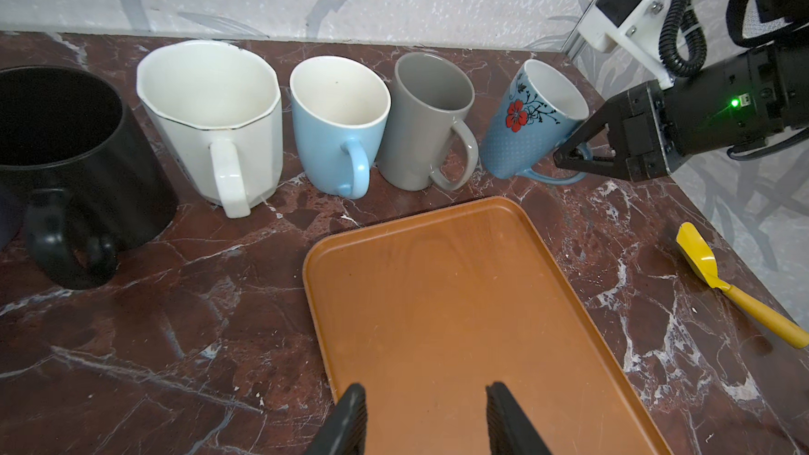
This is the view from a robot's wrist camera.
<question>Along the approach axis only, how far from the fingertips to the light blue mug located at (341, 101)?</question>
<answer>~26.1 cm.</answer>
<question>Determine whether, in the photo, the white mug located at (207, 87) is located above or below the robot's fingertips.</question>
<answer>Above.</answer>
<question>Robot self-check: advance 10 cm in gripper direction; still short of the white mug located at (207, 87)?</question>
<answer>Yes.</answer>
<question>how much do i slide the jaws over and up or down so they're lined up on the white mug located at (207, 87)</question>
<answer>17.2 cm left, 7.0 cm up.</answer>
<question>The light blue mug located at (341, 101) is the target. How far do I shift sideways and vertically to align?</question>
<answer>8.0 cm left, 5.4 cm up.</answer>
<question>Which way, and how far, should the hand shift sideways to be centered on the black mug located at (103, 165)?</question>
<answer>19.6 cm left.</answer>
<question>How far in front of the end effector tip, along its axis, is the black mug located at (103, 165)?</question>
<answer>~12.5 cm.</answer>
